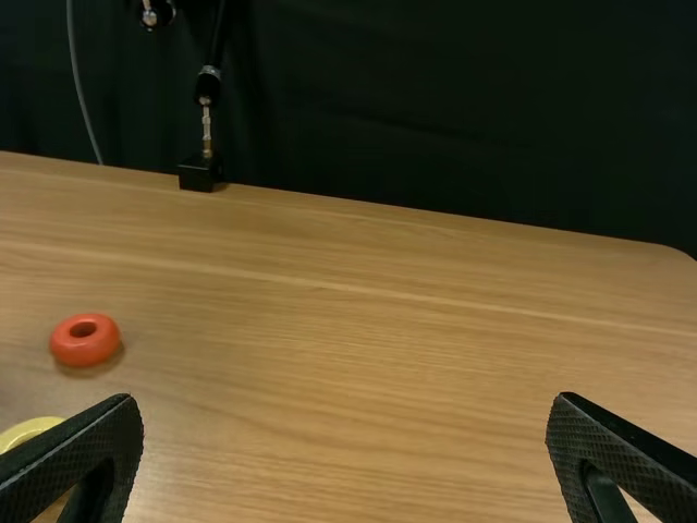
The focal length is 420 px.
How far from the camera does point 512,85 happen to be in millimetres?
610

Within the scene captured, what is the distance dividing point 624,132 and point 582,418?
693 mm

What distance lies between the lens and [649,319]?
0.439 metres

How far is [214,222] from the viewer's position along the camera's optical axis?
507 mm

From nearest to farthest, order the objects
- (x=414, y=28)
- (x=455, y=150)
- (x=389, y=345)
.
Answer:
(x=389, y=345), (x=414, y=28), (x=455, y=150)

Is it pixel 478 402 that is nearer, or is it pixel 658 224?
pixel 478 402

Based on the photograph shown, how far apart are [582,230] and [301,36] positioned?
54.3 centimetres

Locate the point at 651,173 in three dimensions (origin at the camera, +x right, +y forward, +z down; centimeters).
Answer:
(47.6, 64.2, -13.8)

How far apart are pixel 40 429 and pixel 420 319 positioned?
29.1 centimetres

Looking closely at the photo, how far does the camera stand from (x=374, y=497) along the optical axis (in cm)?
24.0

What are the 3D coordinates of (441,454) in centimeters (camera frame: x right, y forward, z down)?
(6.4, 27.0, 12.3)

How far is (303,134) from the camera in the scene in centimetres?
68.4

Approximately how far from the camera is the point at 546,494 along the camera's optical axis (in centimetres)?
25.4

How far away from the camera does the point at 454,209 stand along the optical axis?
711 millimetres

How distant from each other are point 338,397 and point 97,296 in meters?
0.229

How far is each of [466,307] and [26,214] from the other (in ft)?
1.616

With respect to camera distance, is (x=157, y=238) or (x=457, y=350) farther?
(x=157, y=238)

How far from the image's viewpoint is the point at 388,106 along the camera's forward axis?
647mm

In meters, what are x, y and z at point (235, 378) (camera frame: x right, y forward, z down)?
(-0.076, 0.305, 0.083)

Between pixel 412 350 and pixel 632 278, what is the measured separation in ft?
1.130

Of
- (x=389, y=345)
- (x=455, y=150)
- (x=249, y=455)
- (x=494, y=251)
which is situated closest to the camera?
(x=249, y=455)

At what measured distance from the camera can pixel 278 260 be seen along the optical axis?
44.9 cm

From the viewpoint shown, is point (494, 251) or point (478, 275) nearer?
point (478, 275)
